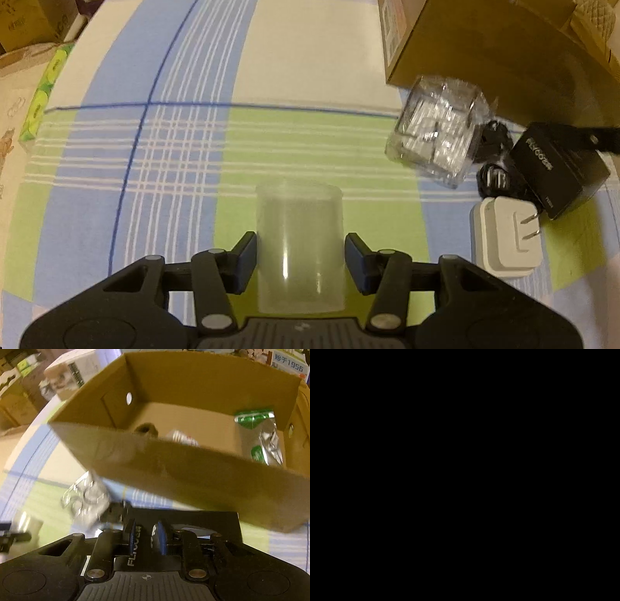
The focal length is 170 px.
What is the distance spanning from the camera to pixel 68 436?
19.2cm

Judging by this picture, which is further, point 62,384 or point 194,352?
point 62,384

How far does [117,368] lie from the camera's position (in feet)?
0.886

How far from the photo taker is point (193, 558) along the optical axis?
6.6cm

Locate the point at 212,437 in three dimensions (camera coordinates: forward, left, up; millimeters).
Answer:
(290, -101, 67)

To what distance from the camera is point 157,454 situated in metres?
0.150

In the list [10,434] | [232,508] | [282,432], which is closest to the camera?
[232,508]

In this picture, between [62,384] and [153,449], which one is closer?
[153,449]

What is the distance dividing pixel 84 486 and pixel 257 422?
0.295m

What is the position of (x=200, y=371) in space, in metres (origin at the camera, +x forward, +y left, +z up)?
(0.259, -0.081, 0.182)

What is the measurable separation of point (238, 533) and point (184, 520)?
0.062 meters

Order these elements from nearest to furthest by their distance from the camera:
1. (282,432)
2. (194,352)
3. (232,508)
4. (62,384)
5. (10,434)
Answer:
(232,508) < (194,352) < (282,432) < (62,384) < (10,434)

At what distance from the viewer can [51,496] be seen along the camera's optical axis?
0.281m

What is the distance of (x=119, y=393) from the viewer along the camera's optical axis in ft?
0.988

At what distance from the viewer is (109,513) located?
8.93 inches

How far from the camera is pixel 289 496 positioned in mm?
118

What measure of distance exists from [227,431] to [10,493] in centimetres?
49.2

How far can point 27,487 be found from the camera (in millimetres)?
304

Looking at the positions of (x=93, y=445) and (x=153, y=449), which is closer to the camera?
(x=153, y=449)

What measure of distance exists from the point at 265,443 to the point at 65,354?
0.609m

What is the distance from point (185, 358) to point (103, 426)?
18.9 cm

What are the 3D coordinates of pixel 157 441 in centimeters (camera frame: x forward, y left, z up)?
(13.4, -0.2, 2.6)

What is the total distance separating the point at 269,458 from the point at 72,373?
1.664 feet
